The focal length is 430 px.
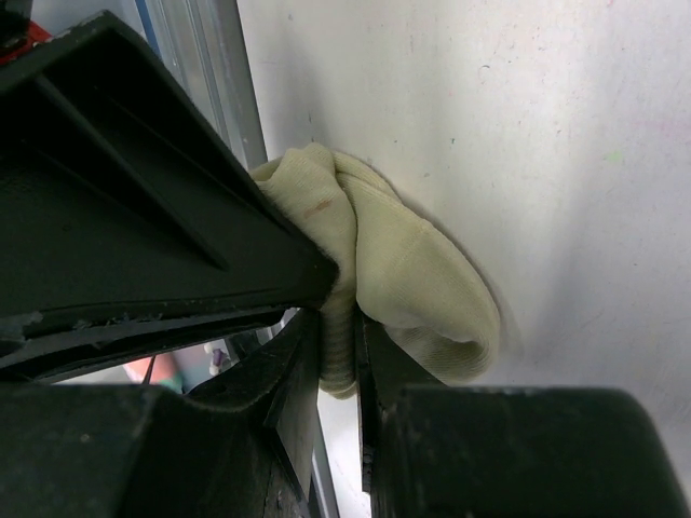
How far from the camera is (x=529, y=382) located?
0.367 ft

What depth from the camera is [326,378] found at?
14.3 cm

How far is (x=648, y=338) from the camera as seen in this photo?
3.24 inches

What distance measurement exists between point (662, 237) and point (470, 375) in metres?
0.061

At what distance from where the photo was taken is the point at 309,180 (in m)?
0.120

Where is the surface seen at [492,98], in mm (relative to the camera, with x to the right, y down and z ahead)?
(28, -32, 86)

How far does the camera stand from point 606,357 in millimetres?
91

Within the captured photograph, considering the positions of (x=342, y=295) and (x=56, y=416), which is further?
(x=342, y=295)

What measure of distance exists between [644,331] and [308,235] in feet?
0.276

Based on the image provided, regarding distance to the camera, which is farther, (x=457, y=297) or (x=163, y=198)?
(x=457, y=297)

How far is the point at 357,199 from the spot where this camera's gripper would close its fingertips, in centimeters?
4.4

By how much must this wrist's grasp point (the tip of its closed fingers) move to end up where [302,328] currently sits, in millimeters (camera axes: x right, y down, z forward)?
(-8, 1, -37)

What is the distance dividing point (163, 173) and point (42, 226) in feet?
0.091

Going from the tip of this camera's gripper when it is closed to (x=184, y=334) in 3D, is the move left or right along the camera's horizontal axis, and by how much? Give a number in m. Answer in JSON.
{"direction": "left", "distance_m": 0.041}

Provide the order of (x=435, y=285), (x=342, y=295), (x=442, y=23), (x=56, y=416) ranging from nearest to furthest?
(x=56, y=416) < (x=442, y=23) < (x=435, y=285) < (x=342, y=295)

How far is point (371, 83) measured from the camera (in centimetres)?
11.0

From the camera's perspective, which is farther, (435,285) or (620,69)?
(435,285)

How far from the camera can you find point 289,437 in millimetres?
77

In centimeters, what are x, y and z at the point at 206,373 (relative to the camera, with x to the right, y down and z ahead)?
(-17.3, 13.7, 49.5)

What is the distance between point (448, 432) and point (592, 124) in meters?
0.066

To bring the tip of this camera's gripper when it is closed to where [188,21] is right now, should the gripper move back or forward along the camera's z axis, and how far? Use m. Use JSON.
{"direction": "forward", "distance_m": 0.020}

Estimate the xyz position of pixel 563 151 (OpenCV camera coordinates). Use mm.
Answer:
(40, -20, 80)

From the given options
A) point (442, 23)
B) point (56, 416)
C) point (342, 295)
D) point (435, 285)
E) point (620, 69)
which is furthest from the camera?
point (342, 295)

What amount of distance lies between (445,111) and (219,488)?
8.5 cm

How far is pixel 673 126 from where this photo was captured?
0.065m

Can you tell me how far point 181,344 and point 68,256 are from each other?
0.047 m

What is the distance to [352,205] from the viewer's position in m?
0.126
